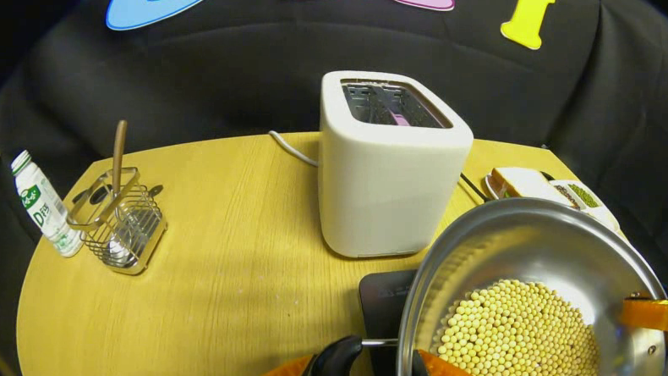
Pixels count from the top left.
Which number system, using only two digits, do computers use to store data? binary
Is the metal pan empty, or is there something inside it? something inside it
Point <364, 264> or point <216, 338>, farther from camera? Point <364, 264>
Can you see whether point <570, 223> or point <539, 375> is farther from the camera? Point <570, 223>
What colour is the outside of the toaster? white
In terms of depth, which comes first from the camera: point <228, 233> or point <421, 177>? Point <421, 177>
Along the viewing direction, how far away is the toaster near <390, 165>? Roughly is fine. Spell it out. Two hundred five millimetres
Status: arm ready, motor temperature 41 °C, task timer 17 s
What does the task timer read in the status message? The task timer reads 17 s.
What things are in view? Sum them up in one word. Kitchenware
